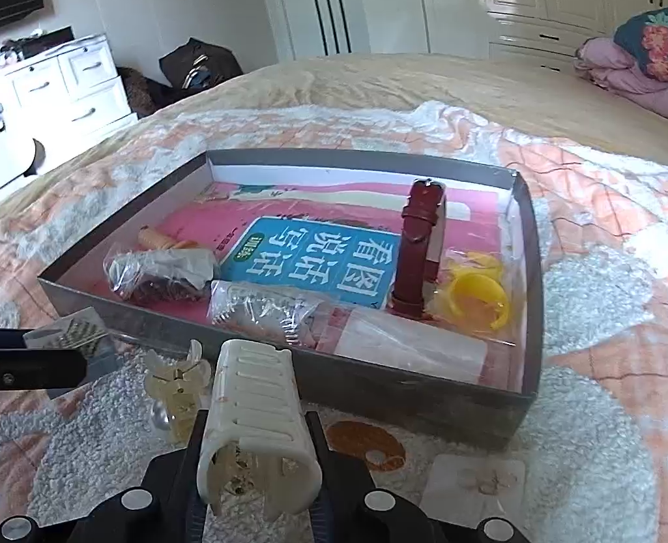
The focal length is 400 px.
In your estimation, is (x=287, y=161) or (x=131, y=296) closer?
(x=131, y=296)

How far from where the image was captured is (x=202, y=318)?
0.229 metres

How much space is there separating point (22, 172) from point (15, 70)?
41.8 centimetres

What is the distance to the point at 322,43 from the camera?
307.2 centimetres

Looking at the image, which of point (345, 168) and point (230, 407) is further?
point (345, 168)

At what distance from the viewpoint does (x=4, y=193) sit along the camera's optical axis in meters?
1.010

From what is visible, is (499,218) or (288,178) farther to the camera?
(288,178)

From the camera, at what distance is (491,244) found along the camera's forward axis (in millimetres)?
280

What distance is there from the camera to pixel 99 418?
172 millimetres

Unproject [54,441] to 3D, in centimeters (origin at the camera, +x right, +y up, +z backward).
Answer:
(-14.5, -8.8, -15.9)

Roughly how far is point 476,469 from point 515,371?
0.046 m

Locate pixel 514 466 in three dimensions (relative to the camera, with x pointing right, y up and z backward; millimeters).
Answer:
(79, -76, -140)

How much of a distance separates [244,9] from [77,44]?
187.8cm

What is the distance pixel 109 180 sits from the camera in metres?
0.480

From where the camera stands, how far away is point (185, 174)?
36.6cm

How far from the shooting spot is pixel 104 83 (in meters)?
1.382

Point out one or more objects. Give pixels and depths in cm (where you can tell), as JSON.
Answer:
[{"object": "yellow ring", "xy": [476, 286]}, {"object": "small earring card", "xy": [476, 477], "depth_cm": 13.9}]

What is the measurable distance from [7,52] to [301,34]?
8.377 feet
